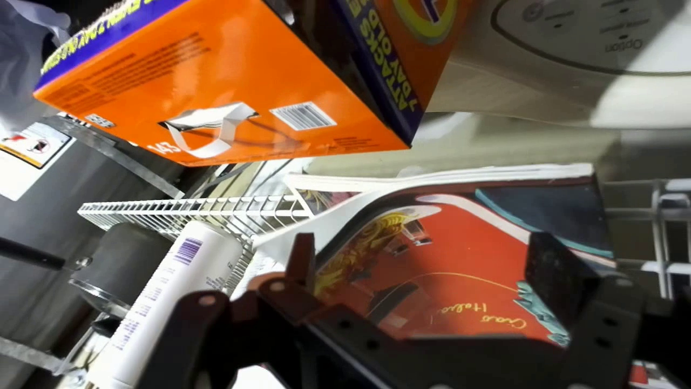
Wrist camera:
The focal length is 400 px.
Guess how far the spot at pixel (x=562, y=284) is from the lens. Say it as you would aloud. -> Thirteen centimetres
How far apart are the spot at pixel (x=562, y=284) and the spot at pixel (x=583, y=133) in real space, point to point? Say it as you would aloud. -> Sixty-two centimetres
Work out how far the spot at pixel (x=583, y=133) is from the camera's viewpoint. Say it as you would aloud. -> Sixty-six centimetres
Distance to the spot at pixel (x=514, y=39) exceeds distance to the spot at pixel (x=405, y=208) by how much? Say it as you would aloud. -> Sixteen centimetres
Looking at this photo, is the spot at pixel (x=53, y=68) or the spot at pixel (x=75, y=128) farther from where the picture was taken? -> The spot at pixel (x=75, y=128)
Looking at this photo, what's the depth of the spot at pixel (x=143, y=361)? Say it as you would aloud. -> Forty centimetres
